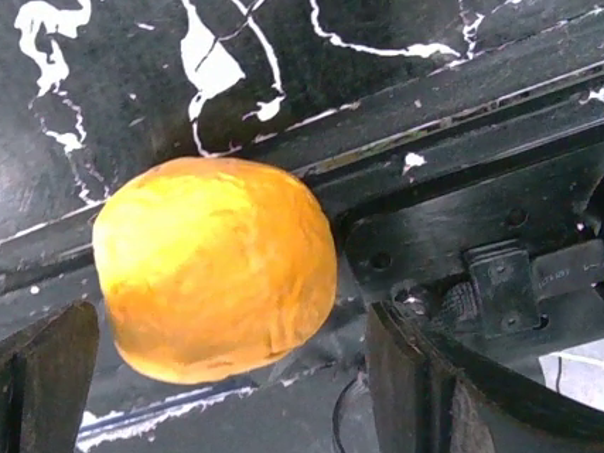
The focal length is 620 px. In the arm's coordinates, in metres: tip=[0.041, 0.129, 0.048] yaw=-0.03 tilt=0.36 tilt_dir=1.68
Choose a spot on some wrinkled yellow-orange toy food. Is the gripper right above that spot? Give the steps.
Wrinkled yellow-orange toy food: pixel (211, 231)
Spot straight below the gripper: (229, 314)
Offset right in the image ≈ -0.005 m
Offset up in the image ≈ 0.023 m
Image right, in the arm's axes = (cos(yaw), sin(yaw)) = (cos(-0.03), sin(-0.03)) = (1.000, -0.030)
Image up, in the arm's axes = (-sin(yaw), cos(yaw)) = (0.030, 1.000)
Move = offset right × image right + offset up × image up = -0.005 × (1.000, -0.030) + 0.023 × (0.030, 1.000) = (-0.004, 0.023) m
New position = tip + move = (0.041, 0.129) + (-0.004, 0.023) = (0.037, 0.152) m
Distance to move = √((-0.004)² + 0.023²) = 0.023 m
Lined up (within 0.02 m)? 0.023 ≥ 0.02, so no
